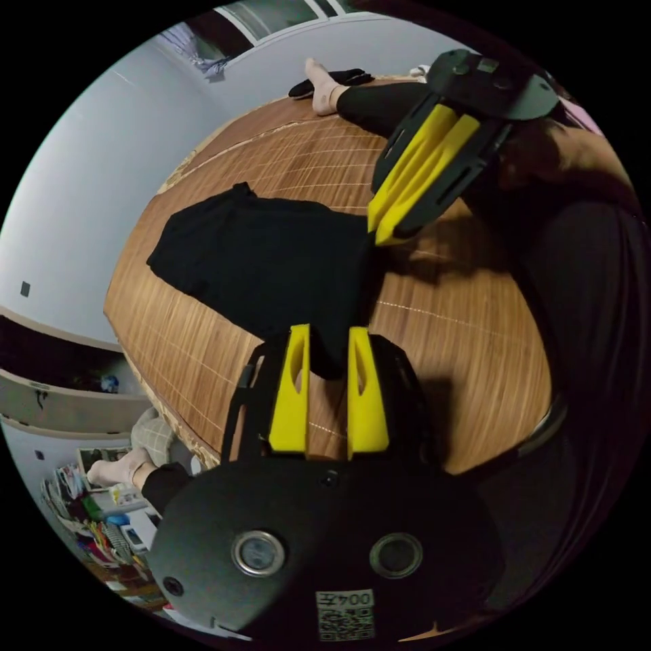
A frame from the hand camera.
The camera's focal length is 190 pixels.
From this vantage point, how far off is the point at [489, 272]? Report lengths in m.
0.173 metres
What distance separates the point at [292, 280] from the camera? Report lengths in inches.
9.1 inches
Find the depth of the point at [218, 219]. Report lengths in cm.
33.0 centimetres
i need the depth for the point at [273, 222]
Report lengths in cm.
26.5 centimetres
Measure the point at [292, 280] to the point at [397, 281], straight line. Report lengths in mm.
125 millimetres
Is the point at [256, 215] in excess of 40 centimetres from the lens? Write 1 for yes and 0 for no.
0
